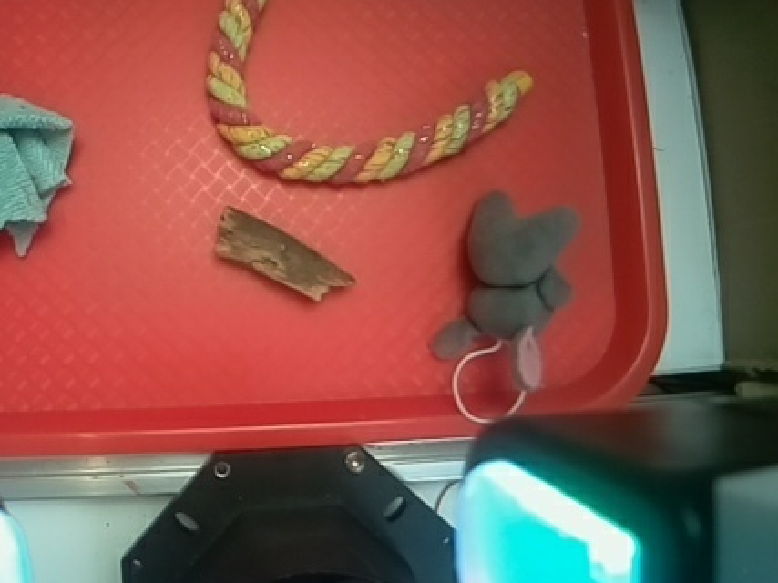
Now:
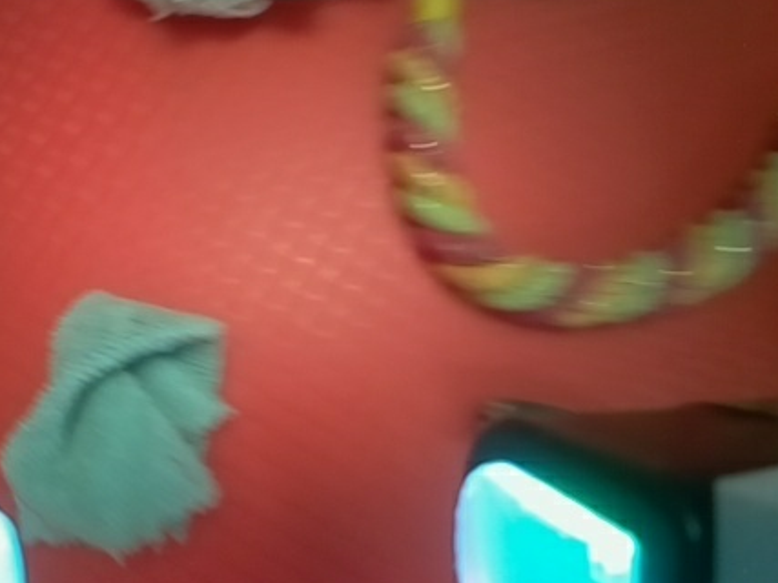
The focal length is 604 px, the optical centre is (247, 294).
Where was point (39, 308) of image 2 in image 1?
out of view
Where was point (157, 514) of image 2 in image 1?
[6, 220]
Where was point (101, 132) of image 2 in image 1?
[36, 2]
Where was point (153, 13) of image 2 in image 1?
out of view
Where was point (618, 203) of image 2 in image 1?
[351, 117]
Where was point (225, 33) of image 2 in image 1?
out of view
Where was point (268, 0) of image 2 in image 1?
out of view
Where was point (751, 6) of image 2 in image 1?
[490, 12]
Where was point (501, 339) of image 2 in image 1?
[253, 183]
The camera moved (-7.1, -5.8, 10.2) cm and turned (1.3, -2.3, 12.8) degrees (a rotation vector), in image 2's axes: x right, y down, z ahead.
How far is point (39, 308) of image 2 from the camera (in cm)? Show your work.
Same point in image 1: out of view, so can't triangulate
Depth by eye ≈ 18.1 cm
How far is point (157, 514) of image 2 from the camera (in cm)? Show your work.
Same point in image 1: (6, 220)
Lens distortion: small
Corrected for the turn = (6, 220) rotated by (-1.3, 2.3, -12.8) degrees = (25, 286)
Parallax in y = 286 - 514 = -228 px
Pixels from centre = 286 - 294 = -8 px
Depth = (focal length × move down - pixels from centre × move ahead) / parallax = (604 × (-5.8) - (-8) × 10.2) / (-228) = (-3503.2 - (-81.6)) / (-228) = -3421.6 / (-228) = 15.0 cm
